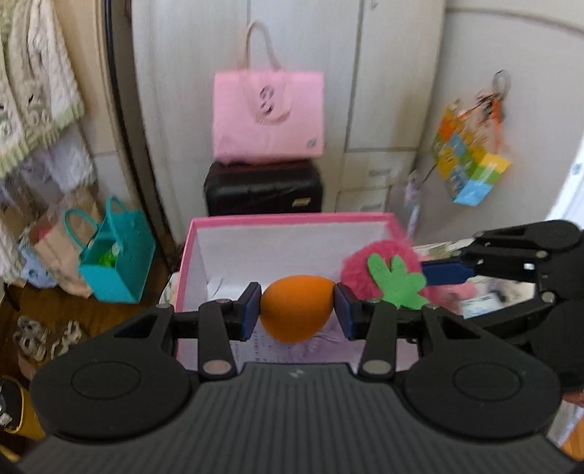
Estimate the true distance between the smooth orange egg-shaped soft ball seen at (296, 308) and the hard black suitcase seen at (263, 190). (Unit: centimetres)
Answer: 63.7 centimetres.
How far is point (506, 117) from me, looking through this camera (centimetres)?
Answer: 56.5 centimetres.
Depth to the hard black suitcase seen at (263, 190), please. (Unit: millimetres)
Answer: 752 millimetres.
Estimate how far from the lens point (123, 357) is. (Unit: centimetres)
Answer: 5.5 centimetres.
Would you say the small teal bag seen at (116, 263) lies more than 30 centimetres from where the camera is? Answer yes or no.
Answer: Yes.
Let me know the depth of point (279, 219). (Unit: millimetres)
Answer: 258 millimetres.
